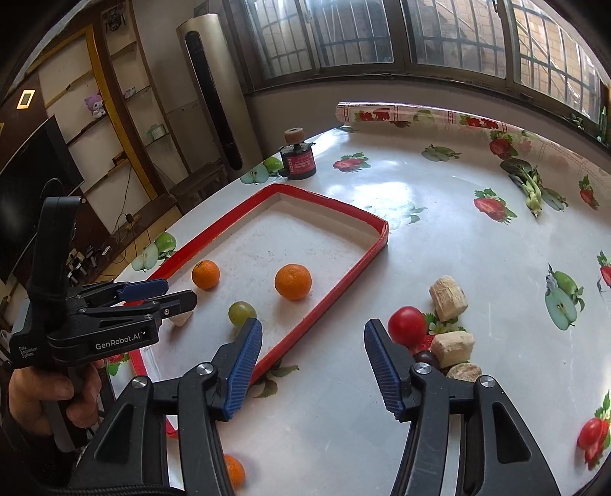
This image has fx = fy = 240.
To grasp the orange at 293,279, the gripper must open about 3 centimeters.
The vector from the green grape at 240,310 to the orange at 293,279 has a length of 6 centimeters.
